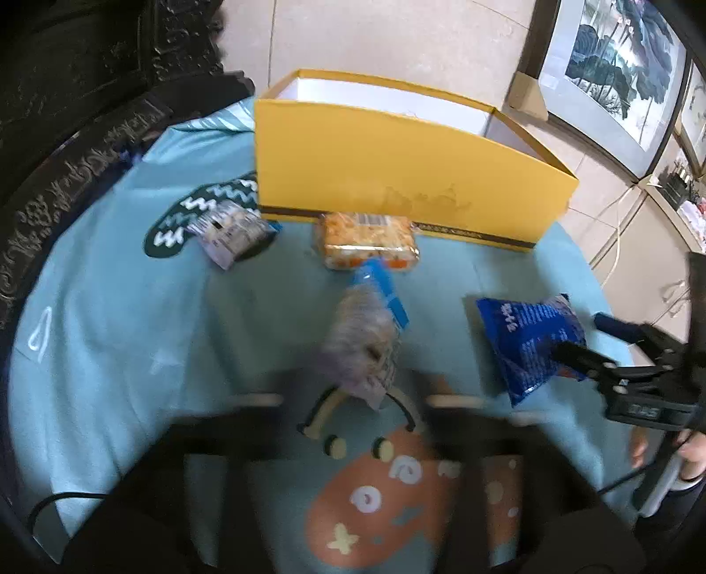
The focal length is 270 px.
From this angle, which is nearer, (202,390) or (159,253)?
(202,390)

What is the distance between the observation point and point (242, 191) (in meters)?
0.269

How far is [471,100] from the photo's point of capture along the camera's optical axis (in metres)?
0.325

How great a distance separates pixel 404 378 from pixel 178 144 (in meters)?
0.441

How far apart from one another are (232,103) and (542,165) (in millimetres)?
435

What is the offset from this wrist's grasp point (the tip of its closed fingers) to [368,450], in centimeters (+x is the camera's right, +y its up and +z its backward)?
(1.0, -6.8, -1.1)

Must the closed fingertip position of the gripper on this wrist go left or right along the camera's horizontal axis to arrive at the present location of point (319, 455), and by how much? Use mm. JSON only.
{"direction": "left", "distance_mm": 19}

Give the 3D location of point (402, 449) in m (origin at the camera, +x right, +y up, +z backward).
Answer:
(0.031, -0.104, -0.144)

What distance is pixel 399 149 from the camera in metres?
0.192

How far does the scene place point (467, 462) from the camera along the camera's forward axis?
13.8 cm

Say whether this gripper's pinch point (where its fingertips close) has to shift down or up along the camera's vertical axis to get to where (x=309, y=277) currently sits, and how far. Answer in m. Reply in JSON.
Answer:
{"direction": "up", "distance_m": 0.038}

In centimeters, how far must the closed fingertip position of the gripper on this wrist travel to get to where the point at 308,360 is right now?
5.5

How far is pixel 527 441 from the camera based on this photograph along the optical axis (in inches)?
5.79

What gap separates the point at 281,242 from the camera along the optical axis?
23.6 centimetres

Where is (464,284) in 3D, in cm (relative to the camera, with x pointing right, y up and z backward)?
(10.4, -0.3, -23.6)

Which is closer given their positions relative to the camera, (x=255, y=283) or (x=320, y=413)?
(x=320, y=413)

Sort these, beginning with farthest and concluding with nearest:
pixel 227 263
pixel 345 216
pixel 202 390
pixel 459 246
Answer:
1. pixel 459 246
2. pixel 345 216
3. pixel 227 263
4. pixel 202 390

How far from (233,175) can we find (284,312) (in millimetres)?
204

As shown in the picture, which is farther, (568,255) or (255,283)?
(568,255)

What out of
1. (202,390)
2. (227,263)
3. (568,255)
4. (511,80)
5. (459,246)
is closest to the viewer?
(202,390)

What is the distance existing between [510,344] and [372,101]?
0.366 m

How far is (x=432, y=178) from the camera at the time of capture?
21.2 cm

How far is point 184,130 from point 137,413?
404 millimetres

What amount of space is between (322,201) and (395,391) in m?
0.167

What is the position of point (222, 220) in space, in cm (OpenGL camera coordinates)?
(-11.5, 5.3, -21.7)

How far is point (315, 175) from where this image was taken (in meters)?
0.212

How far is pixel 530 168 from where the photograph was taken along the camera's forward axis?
0.193 metres
